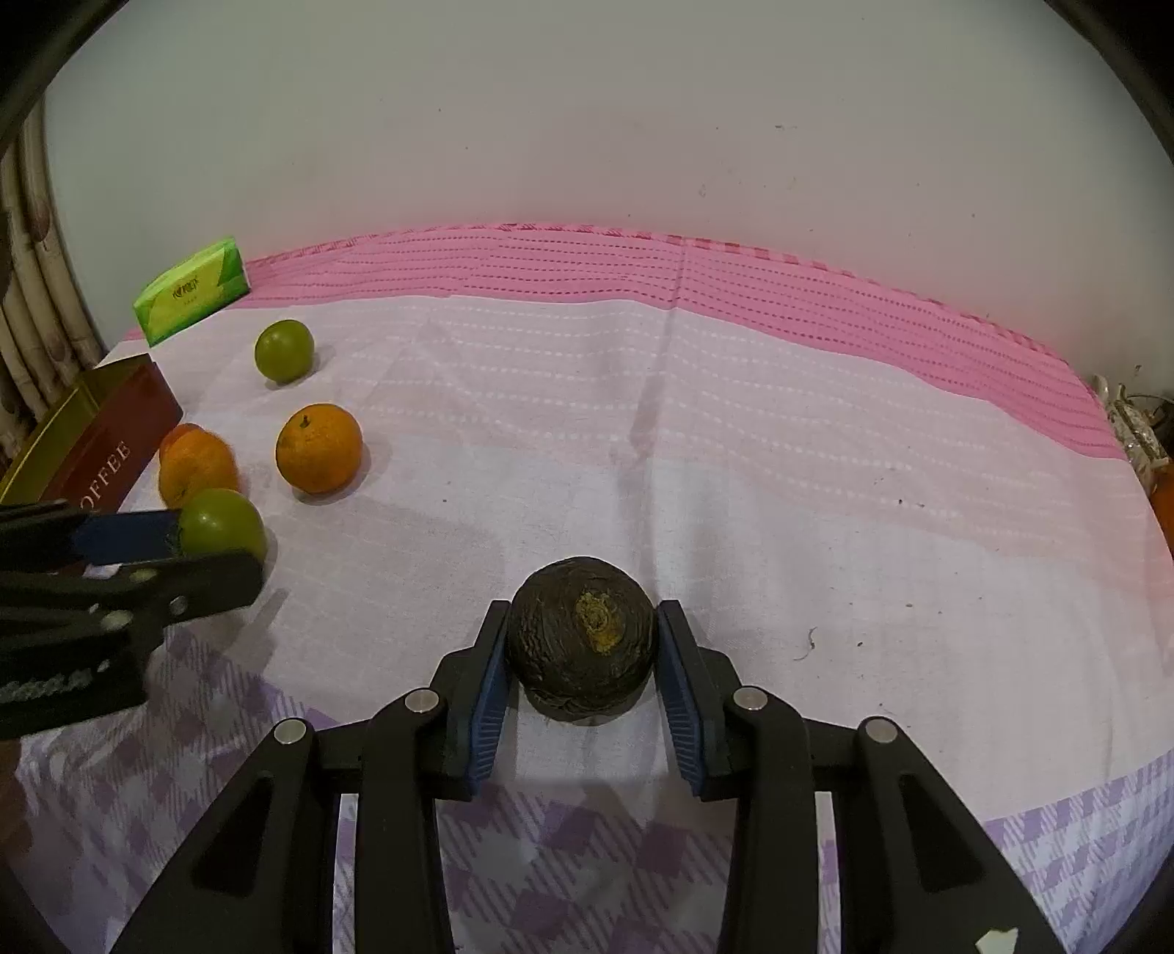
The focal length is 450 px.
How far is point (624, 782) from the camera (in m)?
0.097
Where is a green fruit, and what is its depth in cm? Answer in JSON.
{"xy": [283, 352], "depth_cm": 19.5}
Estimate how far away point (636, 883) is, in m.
0.079
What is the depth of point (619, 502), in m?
0.153
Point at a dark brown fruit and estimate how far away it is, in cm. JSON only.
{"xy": [580, 634], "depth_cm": 9.6}
